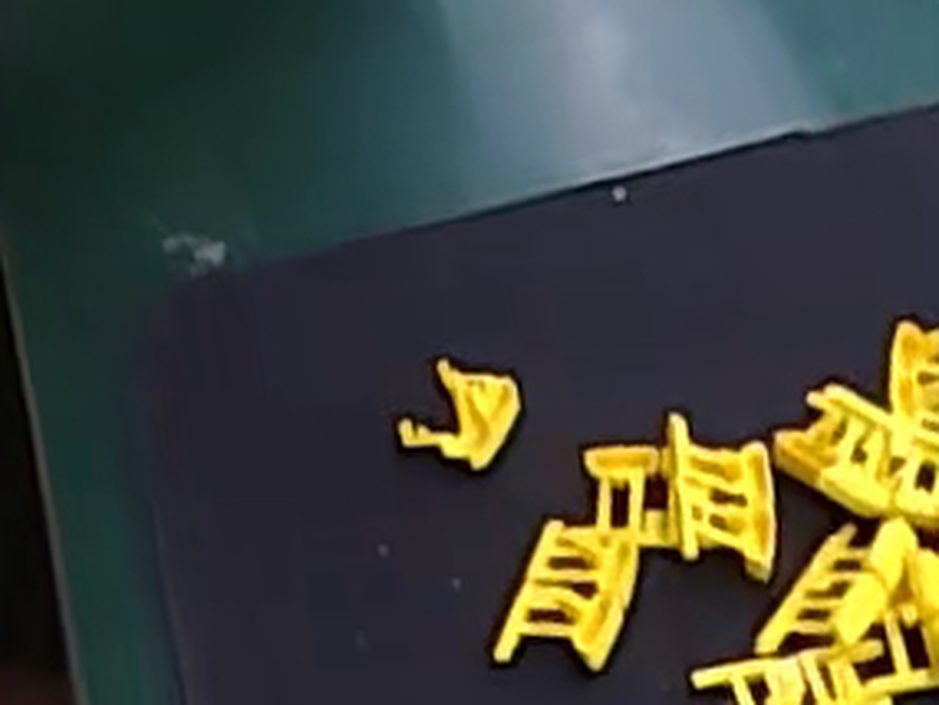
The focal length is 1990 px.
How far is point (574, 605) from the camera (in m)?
0.474
